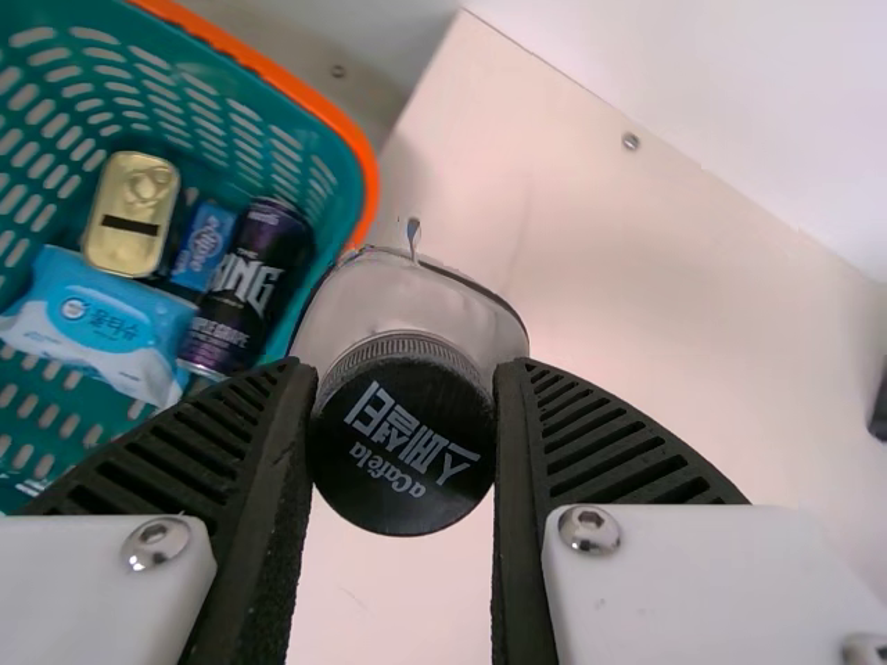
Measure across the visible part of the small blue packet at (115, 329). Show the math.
Actual size ≈ 11.9 cm
Opposite edges: (26, 293), (174, 354)
Size in the image = √((174 - 26)² + (354 - 293)²) = 160 px
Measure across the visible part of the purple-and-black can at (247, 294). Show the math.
Actual size ≈ 15.6 cm
Opposite edges: (209, 377), (290, 205)
Size in the image = √((290 - 209)² + (377 - 205)²) = 190 px
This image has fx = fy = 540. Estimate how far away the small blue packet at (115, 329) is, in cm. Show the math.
Distance from the camera = focal length × actual size / size in the image = 540 × 11.9 / 160 = 40.2 cm
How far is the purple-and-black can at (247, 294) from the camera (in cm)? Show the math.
Distance from the camera = focal length × actual size / size in the image = 540 × 15.6 / 190 = 44.3 cm
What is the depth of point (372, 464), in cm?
11.1
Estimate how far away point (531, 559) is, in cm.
7.2
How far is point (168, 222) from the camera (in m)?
0.439
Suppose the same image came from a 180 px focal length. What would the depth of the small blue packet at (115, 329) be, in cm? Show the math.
Distance from the camera = focal length × actual size / size in the image = 180 × 11.9 / 160 = 13.4 cm
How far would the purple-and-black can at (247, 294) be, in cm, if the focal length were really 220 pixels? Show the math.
Distance from the camera = focal length × actual size / size in the image = 220 × 15.6 / 190 = 18.1 cm
